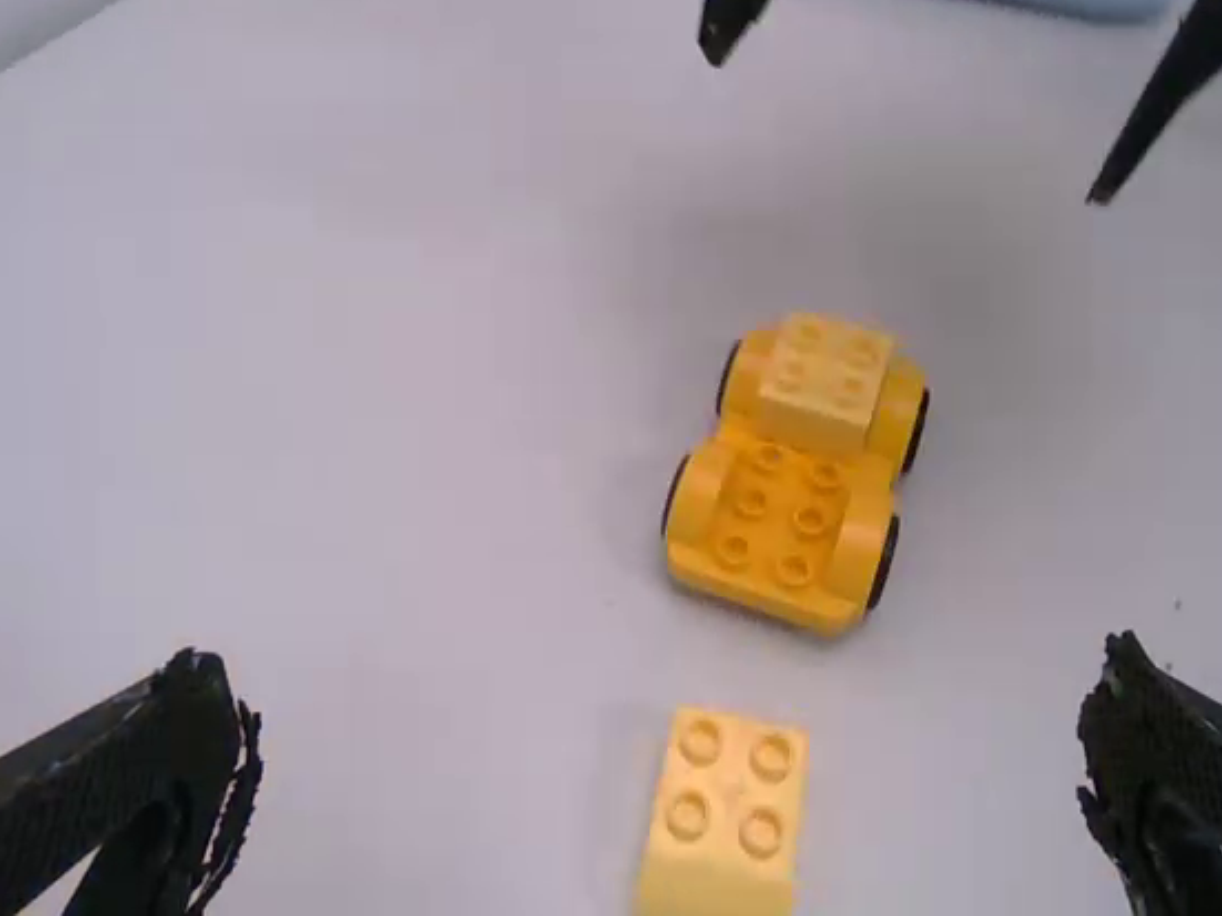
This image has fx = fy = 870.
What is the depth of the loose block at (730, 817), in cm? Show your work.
Real size ≈ 3.1 cm
Edge pixels: (653, 809), (798, 825)
Apparent size = √((798 - 653)² + (825 - 809)²) = 146 px
Distance from the camera = focal length × real size / apparent size = 870 × 3.1 / 146 = 18.5 cm
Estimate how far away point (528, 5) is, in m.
0.46
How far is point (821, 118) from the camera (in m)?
0.39
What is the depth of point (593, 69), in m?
0.42
